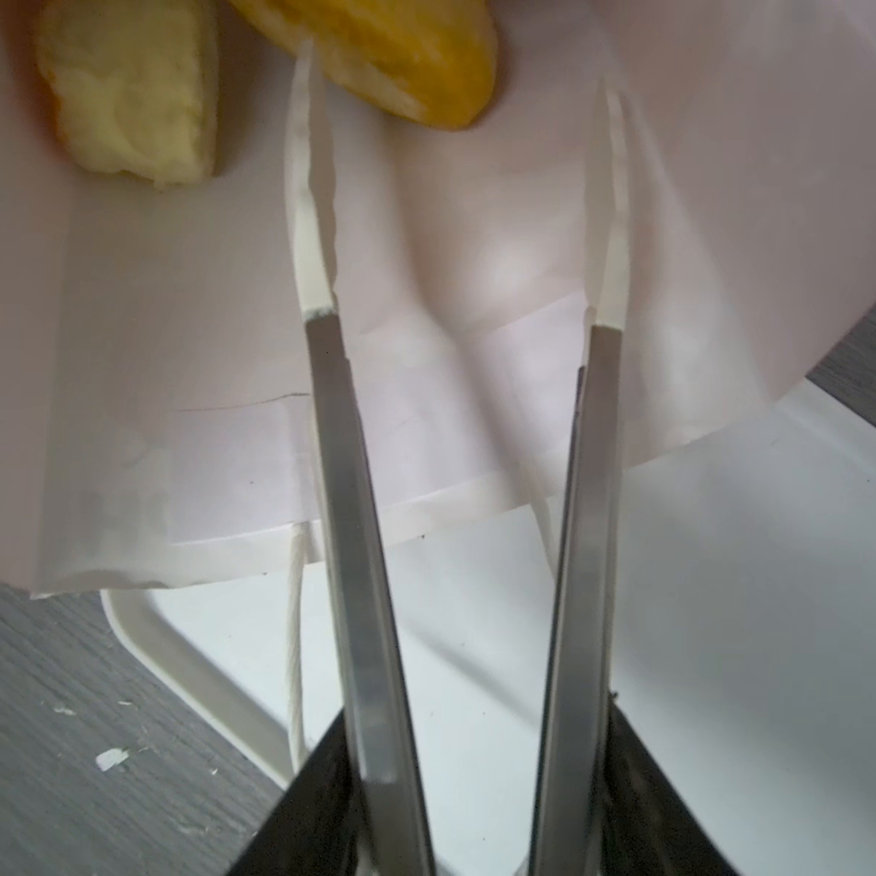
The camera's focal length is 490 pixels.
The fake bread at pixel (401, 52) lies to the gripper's left.
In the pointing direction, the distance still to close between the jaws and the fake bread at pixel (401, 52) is 11.3 cm.
